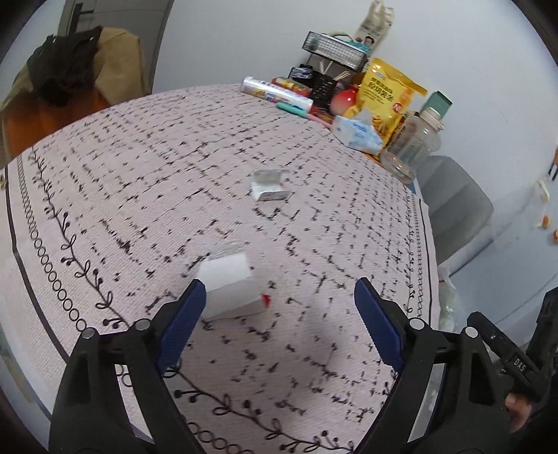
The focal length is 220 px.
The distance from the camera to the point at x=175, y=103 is 34.5 cm.
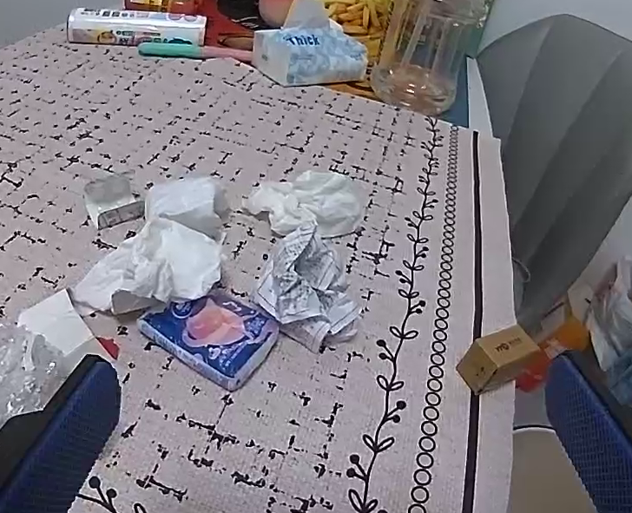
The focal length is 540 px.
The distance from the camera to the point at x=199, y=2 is 72.1 cm.
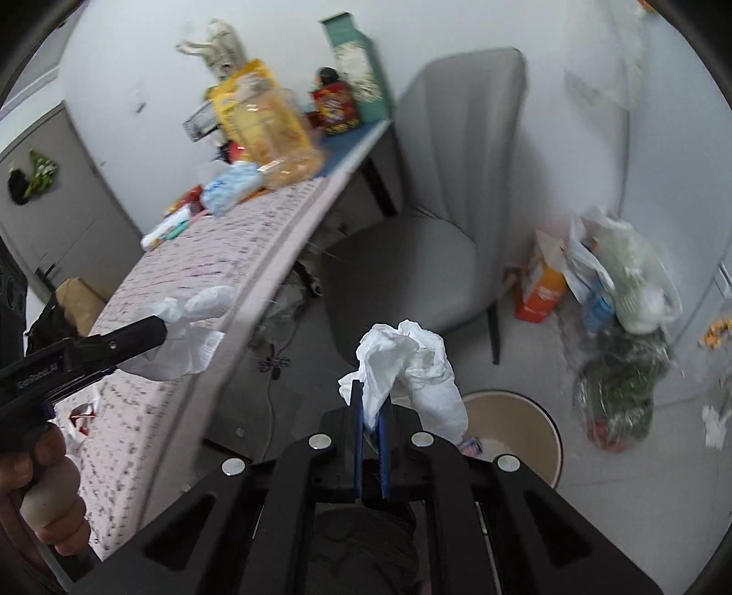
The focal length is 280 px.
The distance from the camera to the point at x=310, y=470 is 6.6 cm.
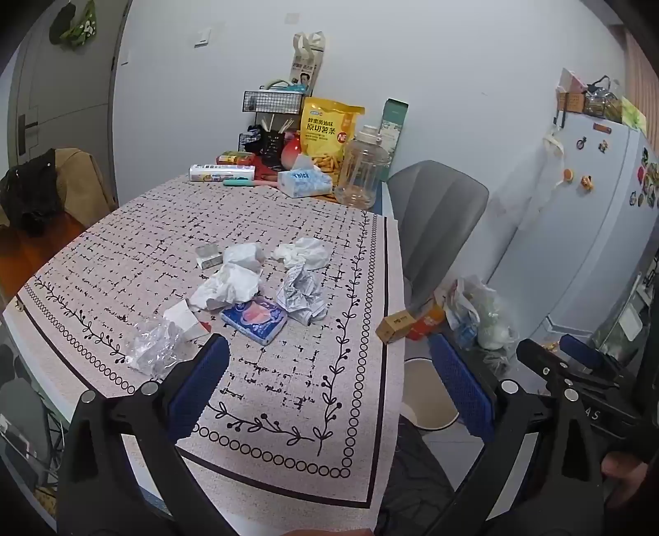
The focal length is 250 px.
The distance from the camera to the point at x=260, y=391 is 23.6 cm.
